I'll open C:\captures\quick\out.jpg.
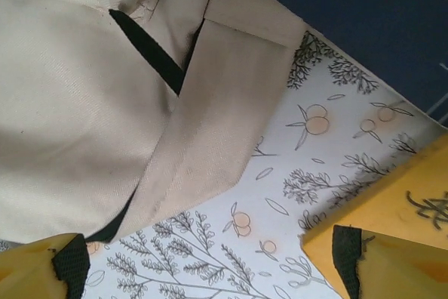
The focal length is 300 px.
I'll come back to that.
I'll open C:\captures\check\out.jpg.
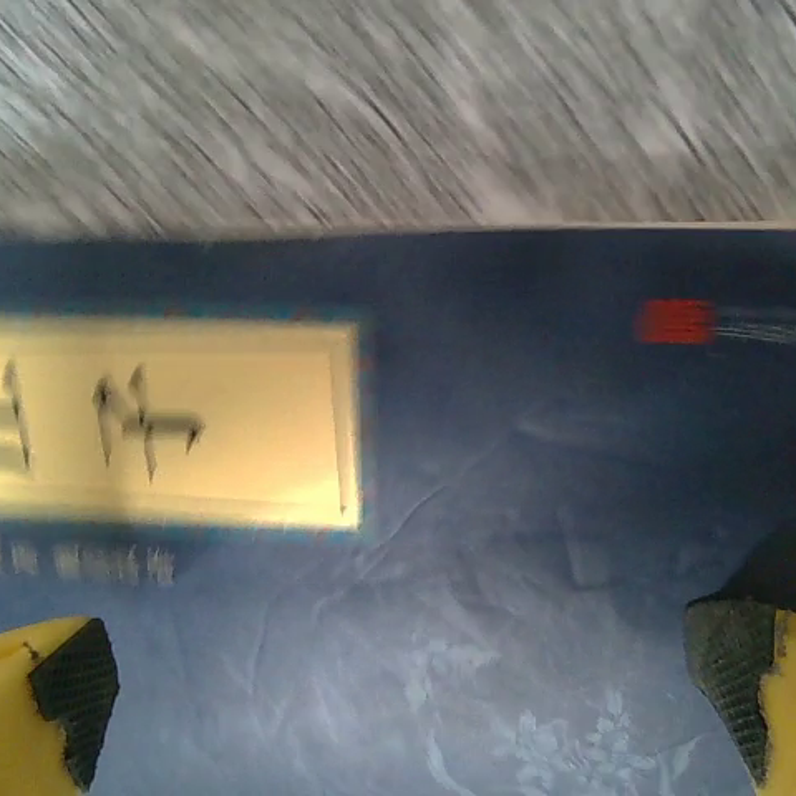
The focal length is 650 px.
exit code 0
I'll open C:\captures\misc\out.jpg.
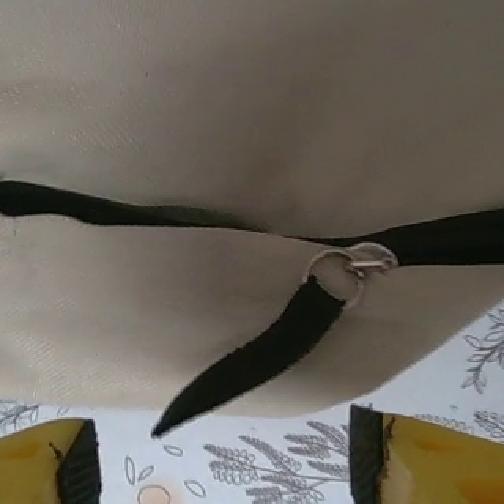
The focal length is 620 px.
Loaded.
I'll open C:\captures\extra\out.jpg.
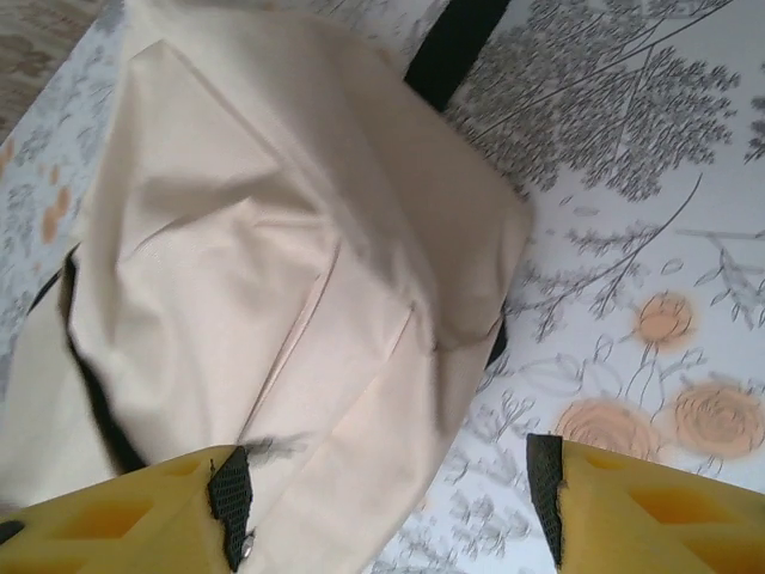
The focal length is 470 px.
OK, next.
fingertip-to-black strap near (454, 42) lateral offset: Right by 3.4 cm.
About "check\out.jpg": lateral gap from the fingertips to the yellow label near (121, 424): Left by 4.8 cm.
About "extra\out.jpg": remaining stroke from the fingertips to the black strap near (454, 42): 18.6 cm.
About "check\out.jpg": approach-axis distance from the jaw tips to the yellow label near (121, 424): 2.5 cm.
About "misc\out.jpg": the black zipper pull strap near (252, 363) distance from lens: 12.3 cm.
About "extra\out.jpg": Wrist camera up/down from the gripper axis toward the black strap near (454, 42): Up.
